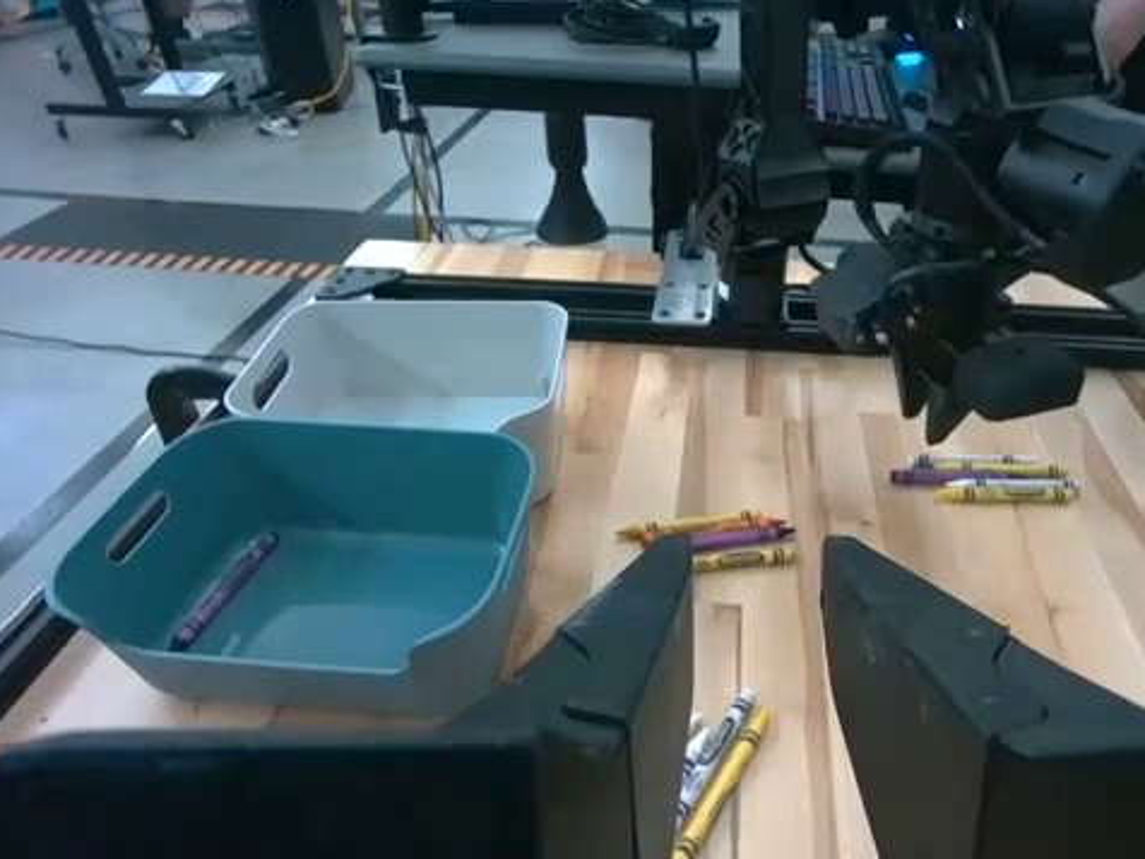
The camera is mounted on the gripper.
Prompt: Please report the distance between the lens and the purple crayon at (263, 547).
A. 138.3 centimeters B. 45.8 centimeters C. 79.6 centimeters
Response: B

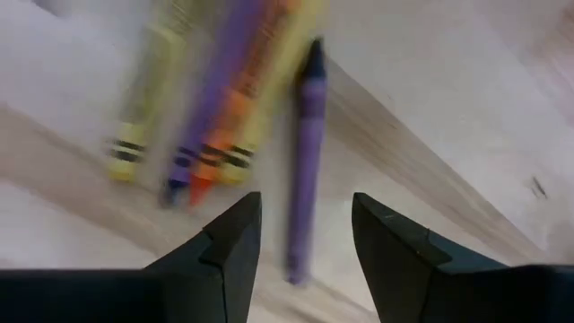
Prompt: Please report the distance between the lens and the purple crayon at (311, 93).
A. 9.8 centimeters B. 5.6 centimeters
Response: A

